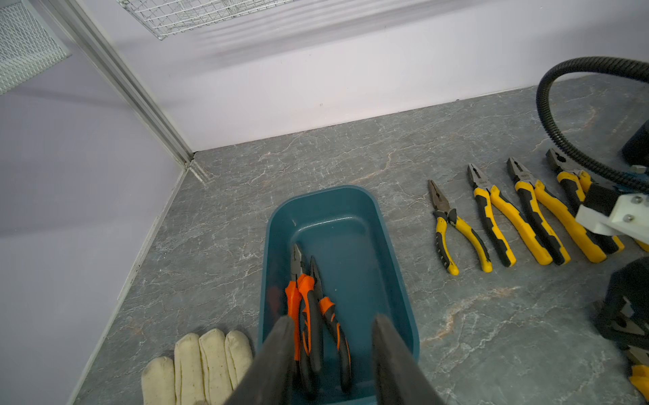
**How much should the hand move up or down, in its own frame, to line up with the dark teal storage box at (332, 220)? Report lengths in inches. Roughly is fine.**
down by 5 inches

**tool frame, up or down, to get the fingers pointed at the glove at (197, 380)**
down

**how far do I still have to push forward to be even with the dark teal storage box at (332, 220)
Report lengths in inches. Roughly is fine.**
11 inches

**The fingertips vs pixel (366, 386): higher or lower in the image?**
higher

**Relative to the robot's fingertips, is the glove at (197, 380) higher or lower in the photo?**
lower

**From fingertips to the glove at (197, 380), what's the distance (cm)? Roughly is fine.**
29 centimetres

